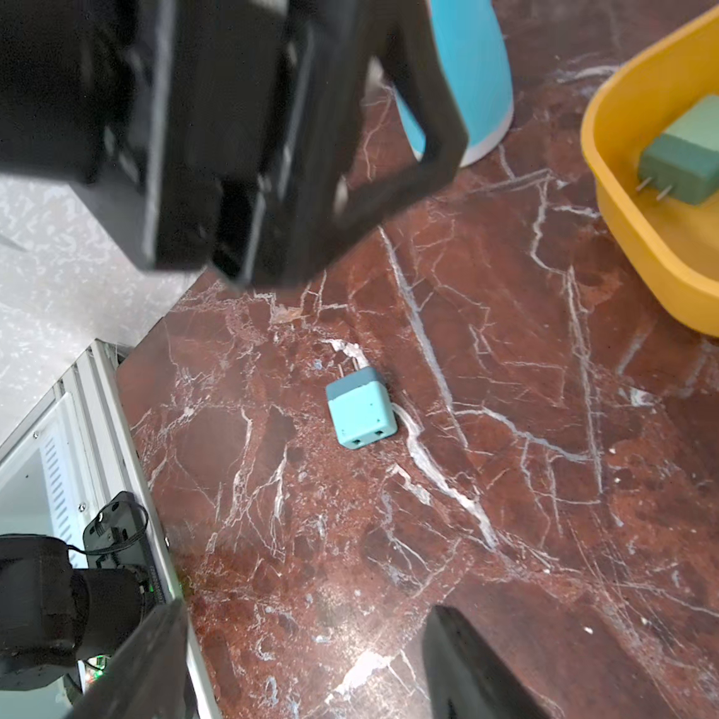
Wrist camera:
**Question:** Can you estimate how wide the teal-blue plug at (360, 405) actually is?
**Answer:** Maybe 0.043 m.

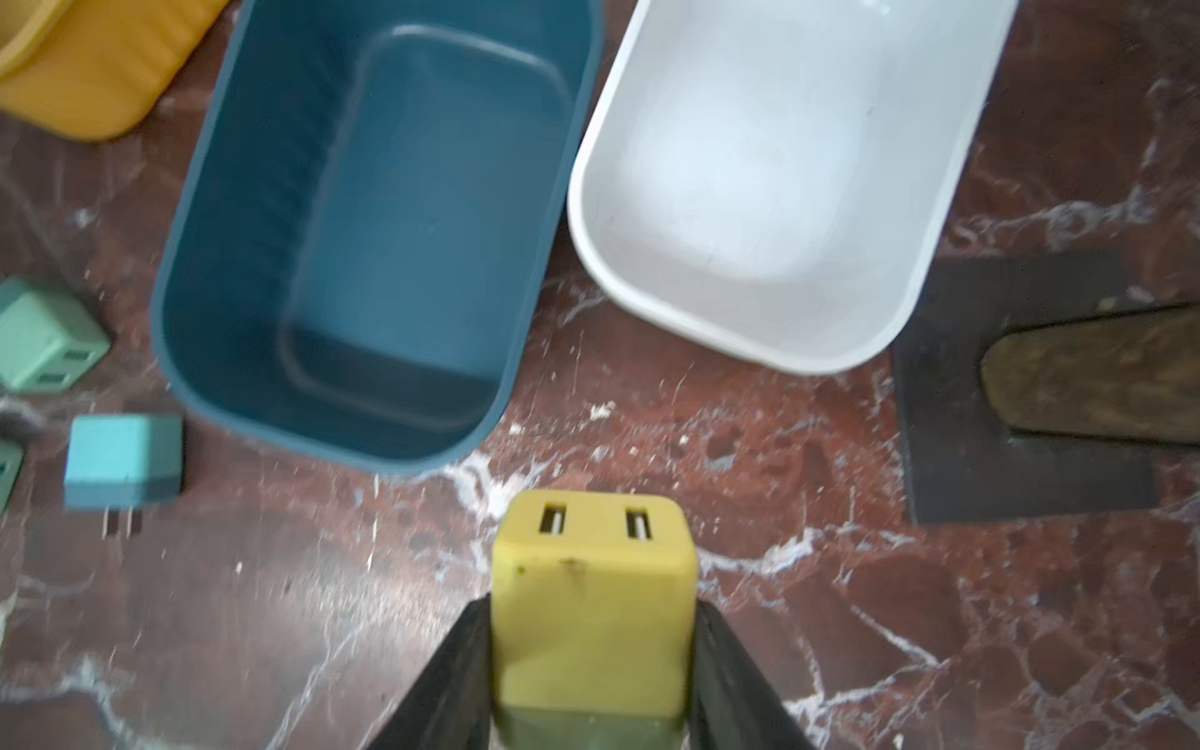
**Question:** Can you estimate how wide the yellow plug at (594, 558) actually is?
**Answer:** Maybe 0.039 m.

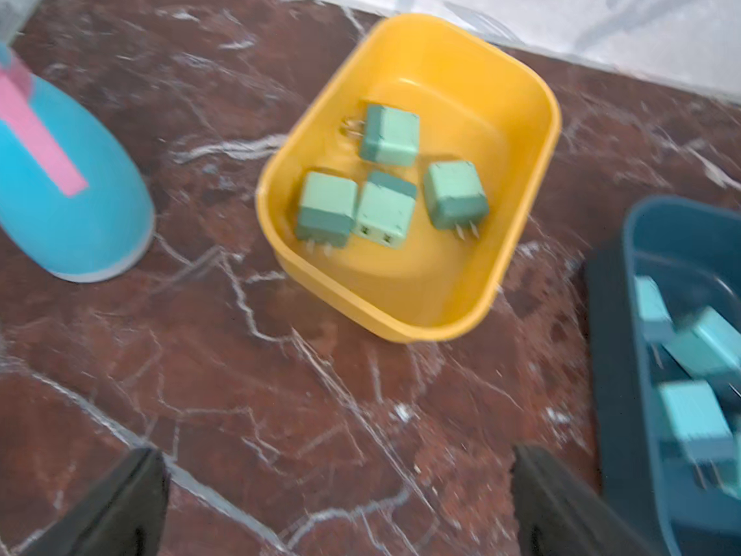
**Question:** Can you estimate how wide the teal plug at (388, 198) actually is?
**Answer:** Maybe 0.041 m.

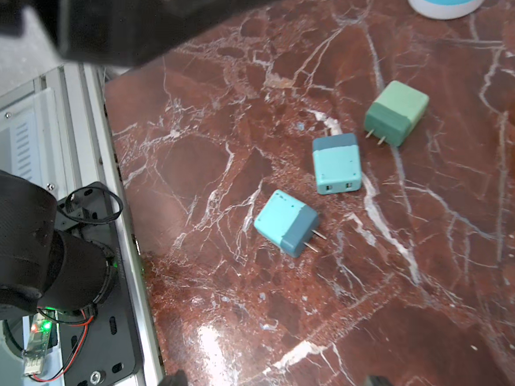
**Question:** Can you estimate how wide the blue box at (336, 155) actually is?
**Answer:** Maybe 0.041 m.

